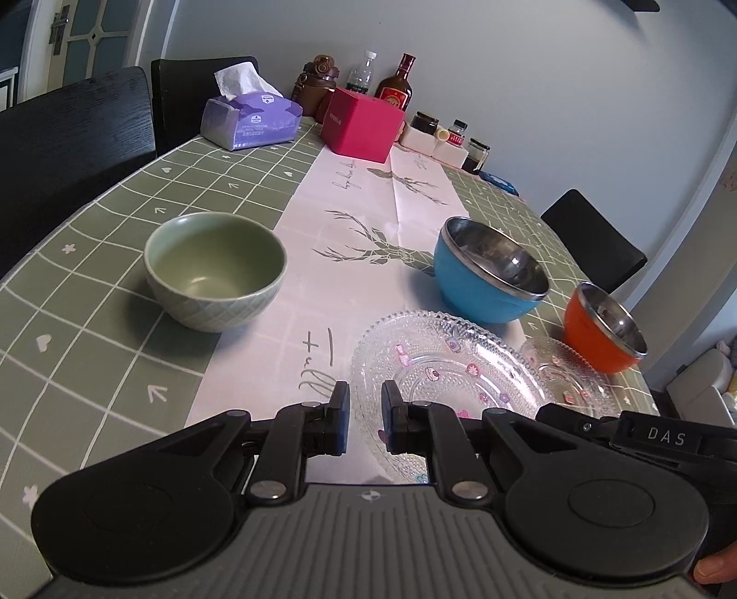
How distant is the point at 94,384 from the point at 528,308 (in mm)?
352

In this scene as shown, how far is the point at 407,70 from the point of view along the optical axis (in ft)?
2.502

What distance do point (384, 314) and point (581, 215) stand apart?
2.484 feet

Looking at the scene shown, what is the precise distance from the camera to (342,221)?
1.304 feet

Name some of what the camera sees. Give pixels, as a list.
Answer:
- glass plate (442, 373)

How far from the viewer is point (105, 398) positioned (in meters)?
0.152

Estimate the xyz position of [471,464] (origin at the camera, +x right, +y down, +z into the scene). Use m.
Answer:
(0.023, 0.035, 0.068)

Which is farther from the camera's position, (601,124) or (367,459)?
(601,124)

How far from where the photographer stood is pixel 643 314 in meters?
2.042

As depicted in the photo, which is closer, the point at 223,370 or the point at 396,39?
the point at 223,370

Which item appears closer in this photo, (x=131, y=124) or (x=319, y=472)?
(x=319, y=472)

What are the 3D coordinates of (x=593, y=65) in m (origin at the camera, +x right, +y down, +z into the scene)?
(0.715, -0.770, 0.707)

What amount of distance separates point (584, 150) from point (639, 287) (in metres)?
0.727

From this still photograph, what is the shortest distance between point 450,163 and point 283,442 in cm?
95.4

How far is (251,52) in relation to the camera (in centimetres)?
75.7

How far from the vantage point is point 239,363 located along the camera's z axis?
0.212 metres

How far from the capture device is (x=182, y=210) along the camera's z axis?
0.308m

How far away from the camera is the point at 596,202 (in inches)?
39.80
